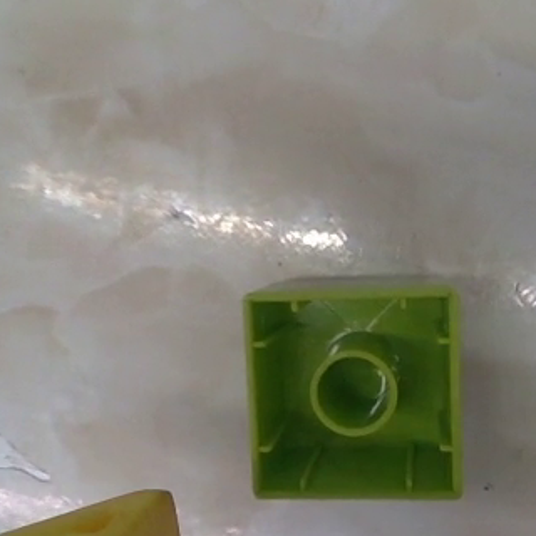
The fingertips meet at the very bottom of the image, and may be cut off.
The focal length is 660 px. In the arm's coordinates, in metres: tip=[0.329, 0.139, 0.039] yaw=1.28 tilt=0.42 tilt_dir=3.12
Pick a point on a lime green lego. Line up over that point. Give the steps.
Lime green lego: at (354, 359)
Where the gripper would land: (365, 510)
Offset right in the image ≈ -0.003 m
Offset up in the image ≈ 0.021 m
Image right, in the arm's axes = (cos(yaw), sin(yaw)) = (cos(1.28), sin(1.28)) = (0.287, 0.958)
Image up, in the arm's axes = (-sin(yaw), cos(yaw)) = (-0.958, 0.287)
Move = offset right × image right + offset up × image up = -0.003 × (0.287, 0.958) + 0.021 × (-0.958, 0.287) = (-0.021, 0.003) m
Target = tip + move = (0.329, 0.139) + (-0.021, 0.003) = (0.308, 0.142) m
Length of the move = √((-0.021)² + 0.003²) = 0.021 m
Lined up to begin with (within 0.02 m)? 0.021 ≥ 0.02, so no
